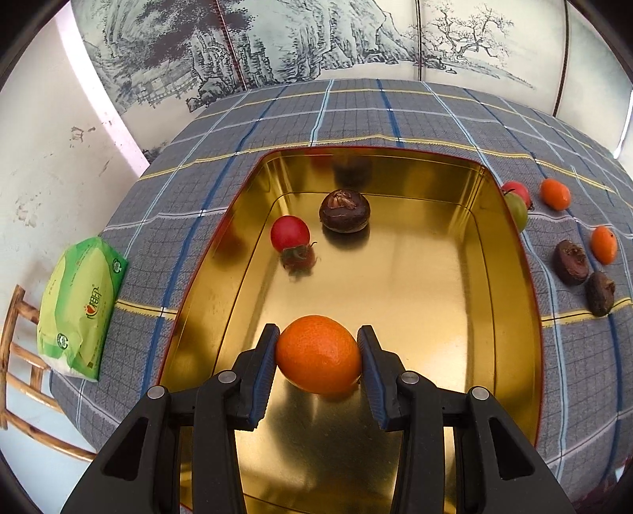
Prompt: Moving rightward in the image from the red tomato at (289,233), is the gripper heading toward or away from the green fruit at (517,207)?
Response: Toward.

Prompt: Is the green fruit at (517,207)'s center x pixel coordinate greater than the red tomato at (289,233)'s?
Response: Yes.

